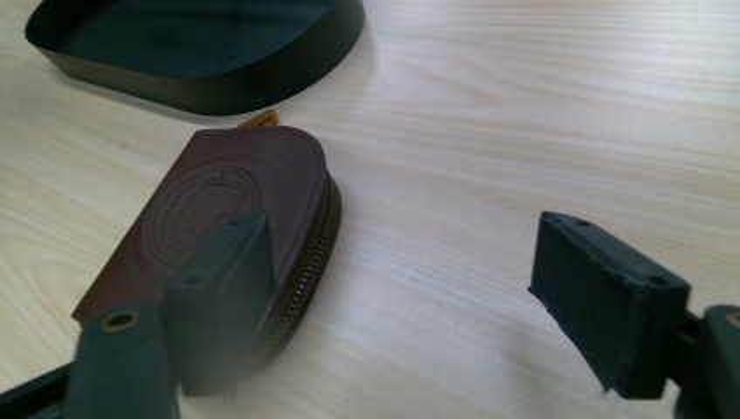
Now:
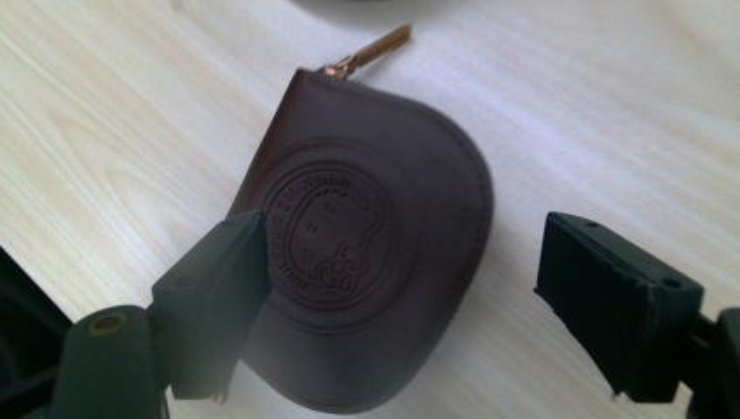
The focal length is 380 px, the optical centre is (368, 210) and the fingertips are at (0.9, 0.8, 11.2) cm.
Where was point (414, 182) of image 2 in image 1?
[270, 164]
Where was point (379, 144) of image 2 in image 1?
[247, 150]
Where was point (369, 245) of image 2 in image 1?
[237, 210]
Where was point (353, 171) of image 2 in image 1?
[227, 168]
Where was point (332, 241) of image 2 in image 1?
[208, 216]
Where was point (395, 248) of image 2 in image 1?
[257, 206]
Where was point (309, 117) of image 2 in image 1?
[200, 152]
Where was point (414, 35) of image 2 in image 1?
[279, 118]
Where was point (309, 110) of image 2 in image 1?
[201, 148]
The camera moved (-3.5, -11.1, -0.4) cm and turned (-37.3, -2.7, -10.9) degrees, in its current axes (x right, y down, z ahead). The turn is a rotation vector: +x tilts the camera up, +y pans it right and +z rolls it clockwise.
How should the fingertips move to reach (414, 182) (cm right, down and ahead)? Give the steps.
Match in image 1: (270, 164)
Lens distortion: small
Without the rotation = (270, 164) rotated by (37.3, 2.7, 10.9) degrees = (299, -182)
Shift in y = -182 − 182 = -364 px
Pixels from centre = -182 − 210 = -392 px
Depth = (focal length × move down − pixels from centre × move ahead) / shift = (380 × (-11.1) − (-392) × (-0.4)) / (-364) = (-4218 − 156.8) / (-364) = -4374.8 / (-364) = 12.0 cm
Right of the camera = (x − centre x) × depth / focal length = (414 − 368) × 12.0 / 380 = 1.5 cm
Down from the camera = (y − centre y) × depth / focal length = (182 − 210) × 12.0 / 380 = -0.9 cm
Offset = (right, down, depth) − fingertips = (1.5, -0.9, 12.0) − (0.9, 0.8, 11.2) = (0.6, -1.7, 0.8) cm
Is that point where the fingertips would close? maybe
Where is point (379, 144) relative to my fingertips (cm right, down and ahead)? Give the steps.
Match in image 1: (247, 150)
Lens distortion: small
Without the rotation = (247, 150) rotated by (37.3, 2.7, 10.9) degrees = (267, -218)
Shift in y = -218 − 144 = -362 px
Pixels from centre = -218 − 210 = -428 px
Depth = (focal length × move down − pixels from centre × move ahead) / shift = (380 × (-11.1) − (-428) × (-0.4)) / (-362) = (-4218 − 171.2) / (-362) = -4389.2 / (-362) = 12.1 cm
Right of the camera = (x − centre x) × depth / focal length = (379 − 368) × 12.1 / 380 = 0.4 cm
Down from the camera = (y − centre y) × depth / focal length = (144 − 210) × 12.1 / 380 = -2.1 cm
Offset = (right, down, depth) − fingertips = (0.4, -2.1, 12.1) − (0.9, 0.8, 11.2) = (-0.5, -2.9, 0.9) cm
Is that point where the fingertips would close? no
